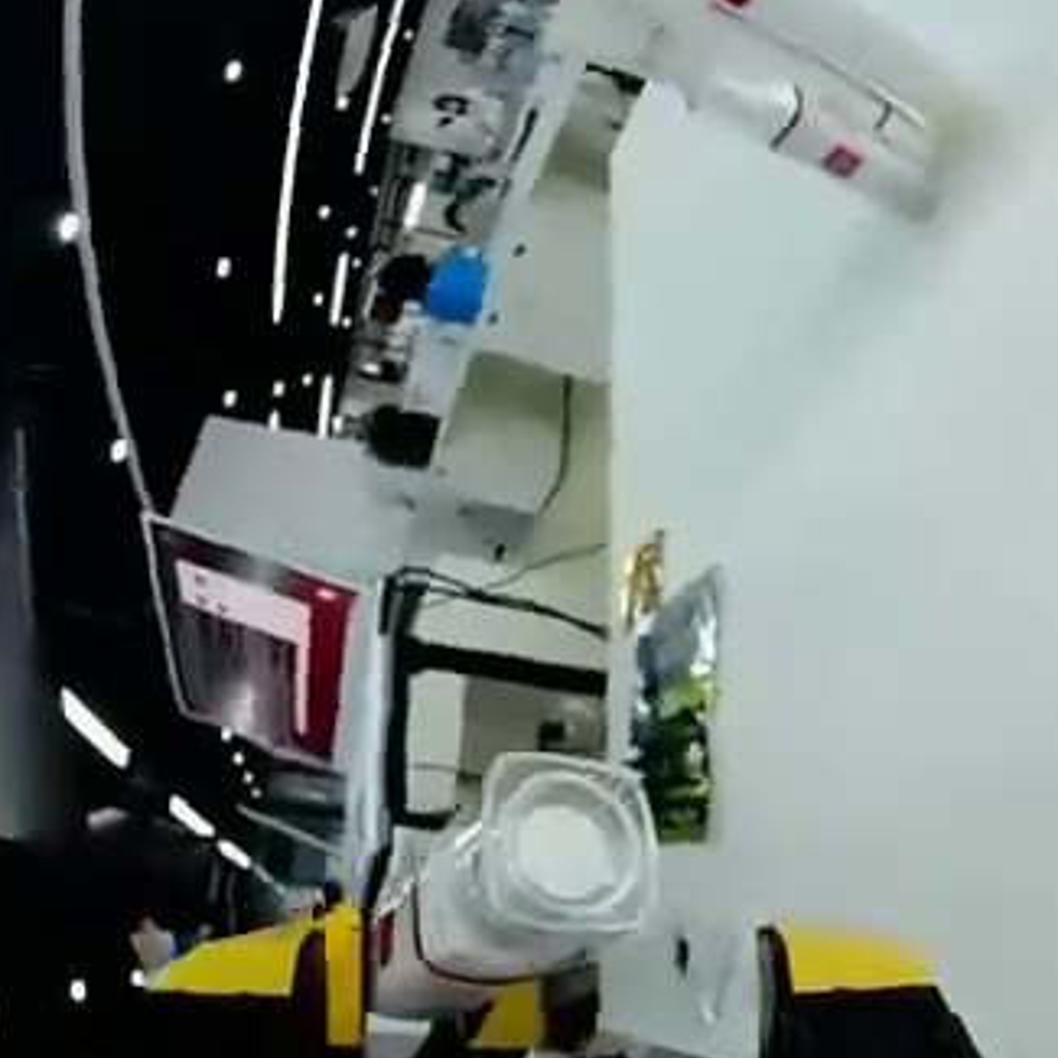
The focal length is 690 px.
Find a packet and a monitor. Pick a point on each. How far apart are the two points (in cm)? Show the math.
Packet: at (675, 747), depth ≈ 40.3 cm
Monitor: at (258, 649), depth ≈ 69.0 cm
Offset in the image plane ≈ 38.3 cm
Depth offset = 69.0 − 40.3 = 28.7 cm
Distance = √(offset in the image plane² + depth offset²) = √(38.3² + 28.7²) = 47.9 cm
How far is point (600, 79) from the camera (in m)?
3.98
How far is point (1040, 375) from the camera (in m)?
0.18
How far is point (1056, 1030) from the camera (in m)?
0.13
